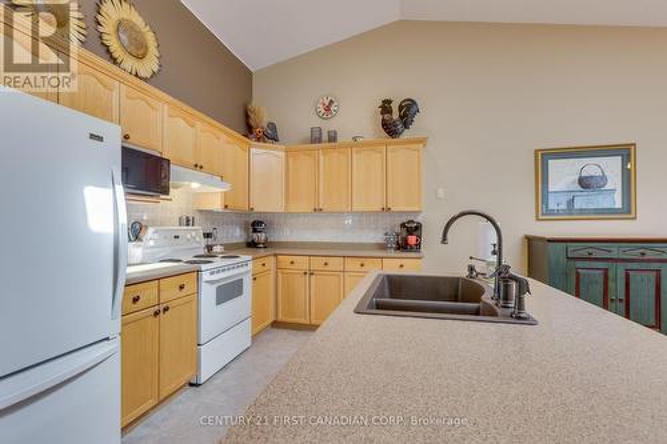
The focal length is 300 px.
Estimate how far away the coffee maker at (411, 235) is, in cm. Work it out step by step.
Endpoints: (410, 219), (410, 251)
True size ≈ 35.7 cm
Size in pixels = 251 − 219 = 32 px
Depth = focal length × true size ÷ size in pixels = 300 × 35.7 ÷ 32 = 334.7 cm
